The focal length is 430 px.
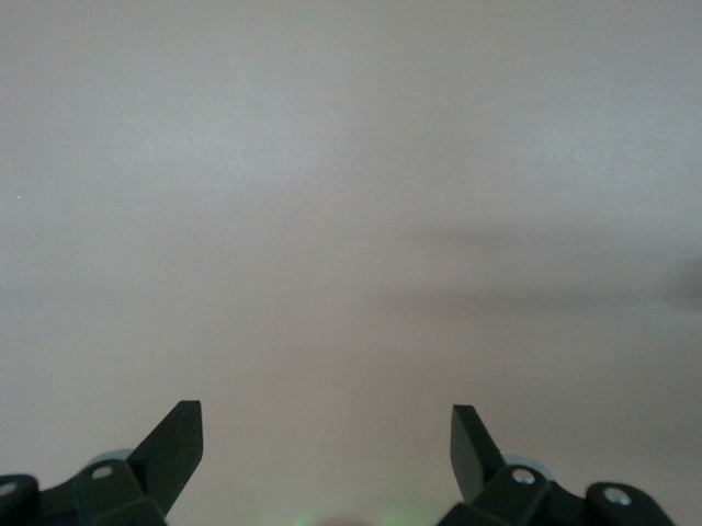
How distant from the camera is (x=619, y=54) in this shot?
0.552 metres

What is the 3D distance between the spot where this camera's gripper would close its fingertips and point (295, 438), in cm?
55.6

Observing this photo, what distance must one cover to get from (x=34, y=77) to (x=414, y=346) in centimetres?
64.6

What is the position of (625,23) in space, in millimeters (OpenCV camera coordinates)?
(350, -316, 544)

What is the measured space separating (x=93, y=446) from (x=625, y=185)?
899 millimetres

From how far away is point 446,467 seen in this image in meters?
0.678

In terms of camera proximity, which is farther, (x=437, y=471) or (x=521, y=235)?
(x=437, y=471)

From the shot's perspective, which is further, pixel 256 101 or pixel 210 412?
pixel 210 412

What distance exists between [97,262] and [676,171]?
832 millimetres

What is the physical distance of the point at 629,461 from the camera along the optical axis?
0.671m

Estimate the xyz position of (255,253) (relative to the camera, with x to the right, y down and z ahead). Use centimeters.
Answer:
(-14.3, -2.0, 61.3)

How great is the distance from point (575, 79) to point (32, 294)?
2.726 feet

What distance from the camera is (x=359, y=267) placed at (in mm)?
615

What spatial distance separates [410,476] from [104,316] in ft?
1.767

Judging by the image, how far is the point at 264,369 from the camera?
25.58 inches

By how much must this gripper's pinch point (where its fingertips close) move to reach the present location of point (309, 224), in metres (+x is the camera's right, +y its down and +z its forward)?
(-0.053, -0.124, 0.439)

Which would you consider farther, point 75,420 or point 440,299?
point 75,420

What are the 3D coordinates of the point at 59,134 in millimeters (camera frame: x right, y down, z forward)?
(-408, -185, 584)

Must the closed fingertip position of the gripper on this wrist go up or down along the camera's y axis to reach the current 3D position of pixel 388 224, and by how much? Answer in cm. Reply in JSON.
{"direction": "up", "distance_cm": 12.4}

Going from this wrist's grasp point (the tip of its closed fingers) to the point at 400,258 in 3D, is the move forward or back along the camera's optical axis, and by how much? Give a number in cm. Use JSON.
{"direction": "forward", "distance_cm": 44.7}

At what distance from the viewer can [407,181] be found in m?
0.590

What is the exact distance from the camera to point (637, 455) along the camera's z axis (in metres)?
0.668

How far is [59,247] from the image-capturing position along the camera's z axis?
61.6cm

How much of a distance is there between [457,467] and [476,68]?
0.548 m

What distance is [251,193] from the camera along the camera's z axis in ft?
1.956
